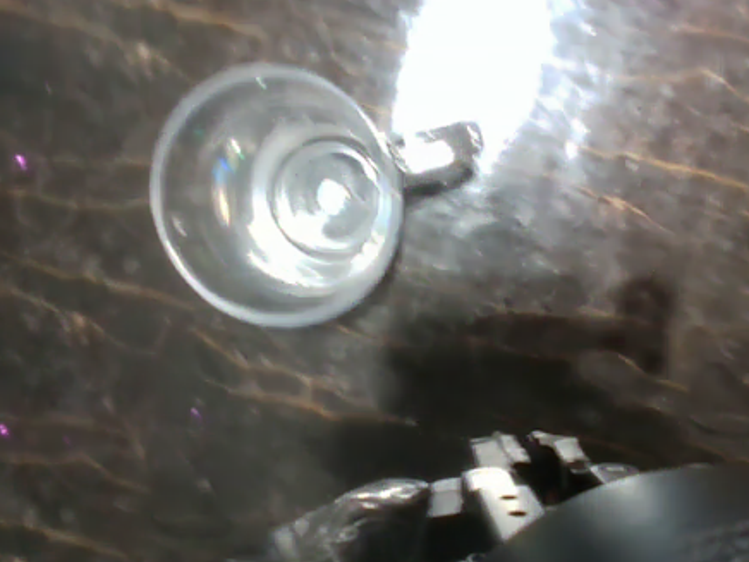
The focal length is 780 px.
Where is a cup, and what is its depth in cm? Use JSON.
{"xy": [280, 181], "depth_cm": 40.7}
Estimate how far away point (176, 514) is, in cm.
43.7
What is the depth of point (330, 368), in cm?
42.1
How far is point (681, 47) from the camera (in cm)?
38.8
